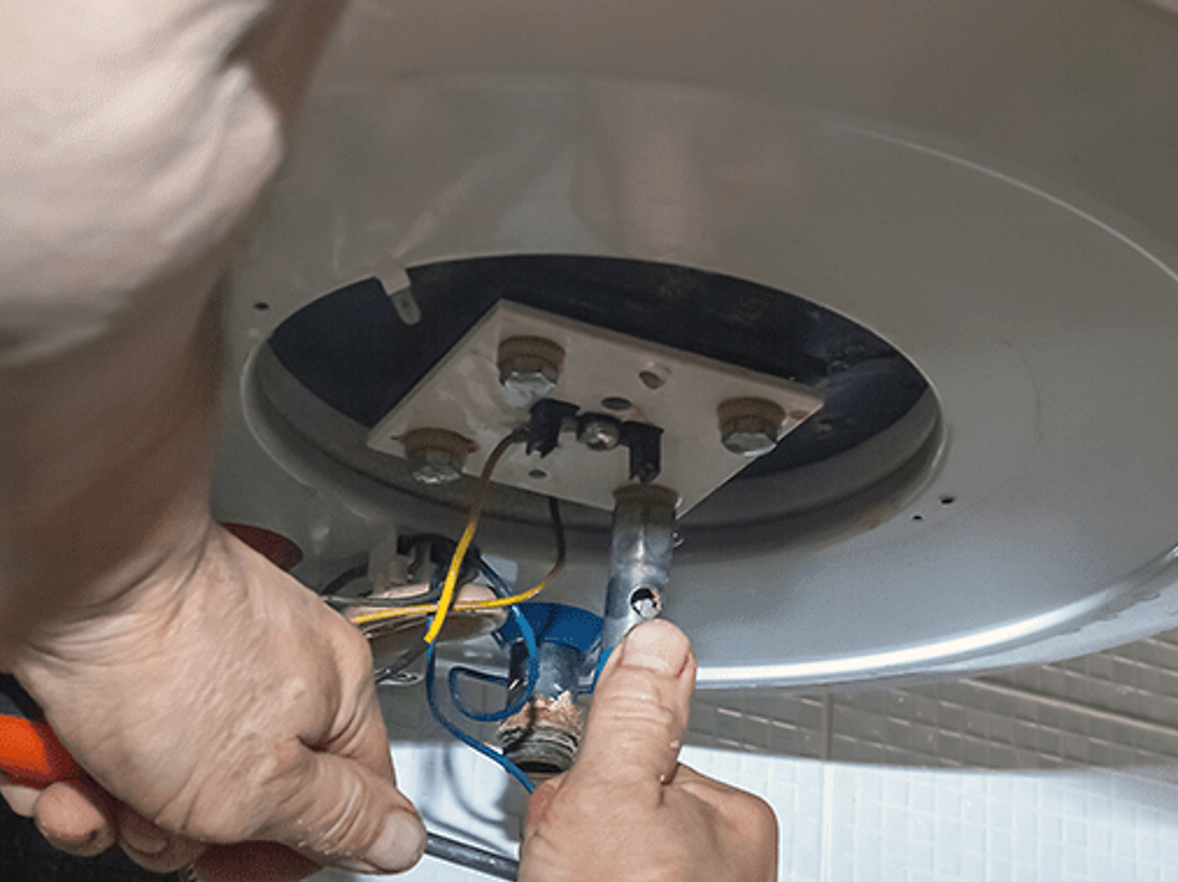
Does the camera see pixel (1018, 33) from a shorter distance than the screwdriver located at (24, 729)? Yes
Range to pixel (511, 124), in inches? About 24.0 in
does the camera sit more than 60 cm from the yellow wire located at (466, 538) Yes
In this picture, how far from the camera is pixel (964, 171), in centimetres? About 61.3 cm
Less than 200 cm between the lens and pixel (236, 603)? Yes
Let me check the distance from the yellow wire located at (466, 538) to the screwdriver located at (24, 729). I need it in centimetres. About 15.1 cm
